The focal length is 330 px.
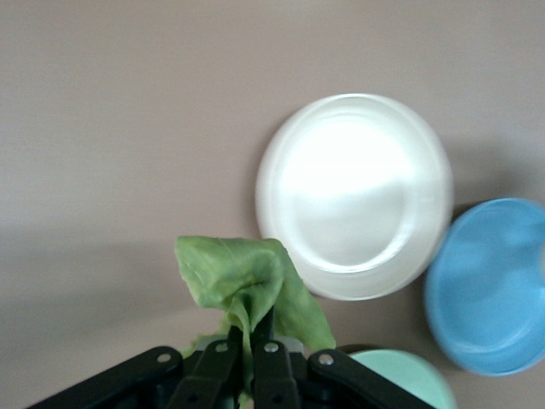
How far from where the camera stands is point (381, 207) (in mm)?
338

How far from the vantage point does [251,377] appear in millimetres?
116

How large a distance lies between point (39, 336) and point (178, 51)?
271mm

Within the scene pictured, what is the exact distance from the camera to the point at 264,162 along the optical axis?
31.0 cm

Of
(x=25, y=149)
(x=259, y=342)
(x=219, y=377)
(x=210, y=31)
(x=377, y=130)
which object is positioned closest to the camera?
(x=219, y=377)

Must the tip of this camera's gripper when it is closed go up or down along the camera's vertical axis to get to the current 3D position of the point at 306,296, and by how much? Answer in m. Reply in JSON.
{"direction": "up", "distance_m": 0.021}

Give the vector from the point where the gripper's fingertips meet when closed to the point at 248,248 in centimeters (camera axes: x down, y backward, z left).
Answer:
(-4.6, 2.9, 0.1)

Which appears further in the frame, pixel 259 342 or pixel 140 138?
pixel 140 138

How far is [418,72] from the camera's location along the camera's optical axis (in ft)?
1.16

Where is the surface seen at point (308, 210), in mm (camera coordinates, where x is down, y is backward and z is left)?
(2, -320, -32)

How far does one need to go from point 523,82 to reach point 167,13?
0.40 m

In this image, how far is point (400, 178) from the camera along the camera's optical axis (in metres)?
0.34

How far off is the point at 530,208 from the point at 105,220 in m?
0.44

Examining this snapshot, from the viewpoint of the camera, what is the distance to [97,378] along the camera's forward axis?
10.1 centimetres

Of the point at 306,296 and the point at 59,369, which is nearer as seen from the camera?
the point at 306,296

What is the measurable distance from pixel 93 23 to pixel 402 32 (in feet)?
0.98

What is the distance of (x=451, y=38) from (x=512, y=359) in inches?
14.30

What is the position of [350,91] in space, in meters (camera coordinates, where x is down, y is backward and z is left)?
(-0.118, -0.333, -0.076)

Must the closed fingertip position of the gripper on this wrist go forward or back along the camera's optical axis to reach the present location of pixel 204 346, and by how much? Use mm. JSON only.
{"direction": "back", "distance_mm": 42}

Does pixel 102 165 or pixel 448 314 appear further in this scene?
pixel 448 314

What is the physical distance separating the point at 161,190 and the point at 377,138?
217 millimetres

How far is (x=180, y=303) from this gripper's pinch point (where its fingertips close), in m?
0.16

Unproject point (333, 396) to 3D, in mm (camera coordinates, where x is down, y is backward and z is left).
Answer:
(59, -102, -18)

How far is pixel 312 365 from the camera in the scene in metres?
0.11

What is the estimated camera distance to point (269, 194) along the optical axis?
0.30 m

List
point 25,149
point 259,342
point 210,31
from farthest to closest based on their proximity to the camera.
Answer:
point 210,31 > point 25,149 > point 259,342

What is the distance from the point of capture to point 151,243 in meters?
0.29
